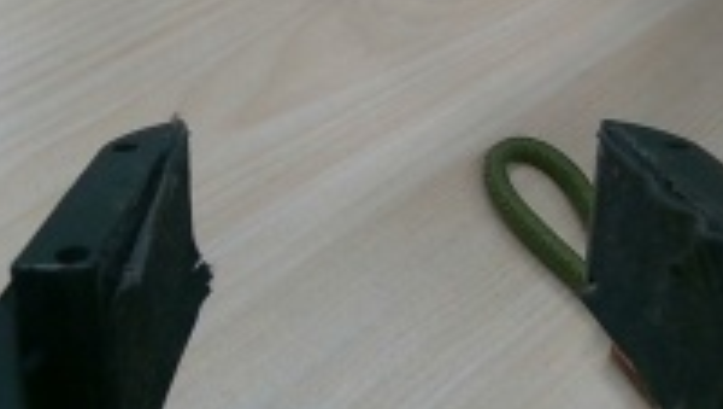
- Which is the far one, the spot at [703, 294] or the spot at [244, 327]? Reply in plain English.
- The spot at [244, 327] is further away.
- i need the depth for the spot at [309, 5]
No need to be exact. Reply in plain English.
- Its depth is about 28 cm.
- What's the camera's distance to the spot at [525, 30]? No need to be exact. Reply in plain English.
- 28 cm, roughly.
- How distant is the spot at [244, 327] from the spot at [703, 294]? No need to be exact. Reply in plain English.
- Just about 14 cm.
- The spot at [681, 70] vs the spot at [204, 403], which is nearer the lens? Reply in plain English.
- It looks like the spot at [204, 403] is nearer.
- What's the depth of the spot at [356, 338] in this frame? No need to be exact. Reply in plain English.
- It's roughly 20 cm from the lens.
